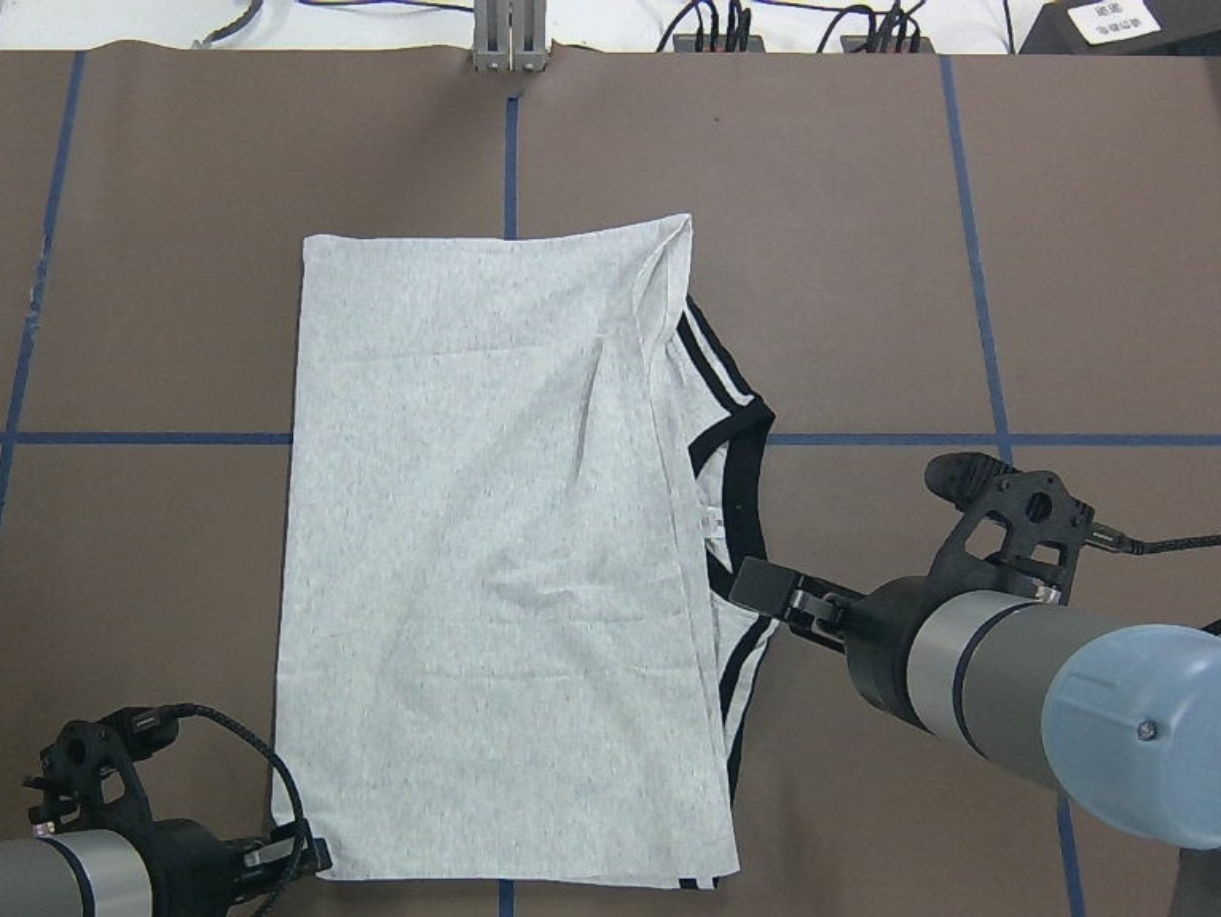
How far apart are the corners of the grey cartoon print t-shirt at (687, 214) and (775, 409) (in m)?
0.181
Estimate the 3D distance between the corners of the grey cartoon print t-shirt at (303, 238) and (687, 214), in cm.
32.3
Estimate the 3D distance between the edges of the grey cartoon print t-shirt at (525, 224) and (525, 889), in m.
0.549
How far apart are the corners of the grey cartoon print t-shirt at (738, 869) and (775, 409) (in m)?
0.365
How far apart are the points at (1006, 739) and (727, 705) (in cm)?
36.1
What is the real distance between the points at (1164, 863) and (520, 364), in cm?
60.5
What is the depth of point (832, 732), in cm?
81.8
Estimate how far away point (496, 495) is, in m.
0.874
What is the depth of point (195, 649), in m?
0.832
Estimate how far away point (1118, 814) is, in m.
0.412
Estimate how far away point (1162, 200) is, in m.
0.986
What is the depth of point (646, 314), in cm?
90.1
